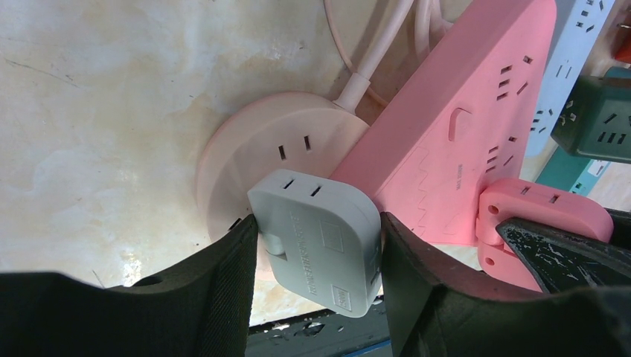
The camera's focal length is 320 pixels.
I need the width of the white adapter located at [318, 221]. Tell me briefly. Best guess: 2.2 inches.
